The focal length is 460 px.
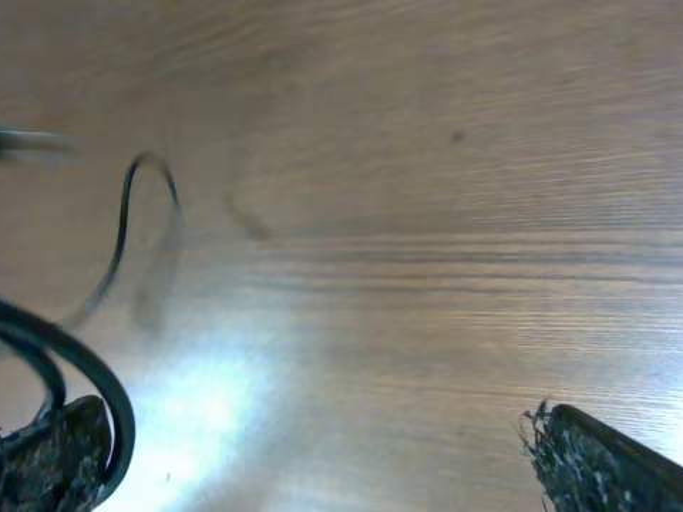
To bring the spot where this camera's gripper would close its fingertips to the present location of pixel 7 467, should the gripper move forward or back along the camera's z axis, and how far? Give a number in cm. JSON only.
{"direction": "back", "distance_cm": 3.0}

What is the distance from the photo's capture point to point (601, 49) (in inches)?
9.21

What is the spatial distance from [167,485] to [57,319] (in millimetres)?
193

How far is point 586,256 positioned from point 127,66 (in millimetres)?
343

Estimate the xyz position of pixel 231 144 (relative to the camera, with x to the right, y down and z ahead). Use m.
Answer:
(-0.078, -0.079, 0.325)

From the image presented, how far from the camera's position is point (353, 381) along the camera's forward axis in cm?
33.2

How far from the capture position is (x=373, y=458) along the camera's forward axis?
1.116 ft

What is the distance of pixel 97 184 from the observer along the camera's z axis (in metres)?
0.38

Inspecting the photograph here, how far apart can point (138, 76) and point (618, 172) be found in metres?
0.33

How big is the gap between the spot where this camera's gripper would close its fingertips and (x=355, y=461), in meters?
0.28

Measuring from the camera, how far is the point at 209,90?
32.2 centimetres

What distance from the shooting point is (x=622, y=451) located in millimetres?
73

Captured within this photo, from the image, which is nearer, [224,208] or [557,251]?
[557,251]

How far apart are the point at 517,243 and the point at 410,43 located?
0.13 meters

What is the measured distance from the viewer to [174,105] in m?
0.34

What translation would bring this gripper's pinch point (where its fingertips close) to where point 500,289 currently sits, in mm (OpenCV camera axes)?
(97, -15, 184)

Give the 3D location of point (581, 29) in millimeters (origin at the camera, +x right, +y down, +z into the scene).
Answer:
(122, -115, 235)

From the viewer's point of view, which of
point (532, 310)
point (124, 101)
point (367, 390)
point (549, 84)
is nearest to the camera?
point (549, 84)

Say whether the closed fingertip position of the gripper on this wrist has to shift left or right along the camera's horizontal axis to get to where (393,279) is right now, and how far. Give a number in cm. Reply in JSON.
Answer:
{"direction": "right", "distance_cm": 3.6}

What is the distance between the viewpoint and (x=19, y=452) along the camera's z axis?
0.07m

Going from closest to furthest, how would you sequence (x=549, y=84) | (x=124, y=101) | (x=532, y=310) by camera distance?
(x=549, y=84) < (x=532, y=310) < (x=124, y=101)

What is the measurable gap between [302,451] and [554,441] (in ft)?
1.00

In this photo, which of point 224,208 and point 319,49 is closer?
point 319,49

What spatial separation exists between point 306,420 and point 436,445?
3.91 inches

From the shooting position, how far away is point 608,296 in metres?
0.26

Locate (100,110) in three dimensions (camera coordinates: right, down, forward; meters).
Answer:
(-0.193, -0.117, 0.363)
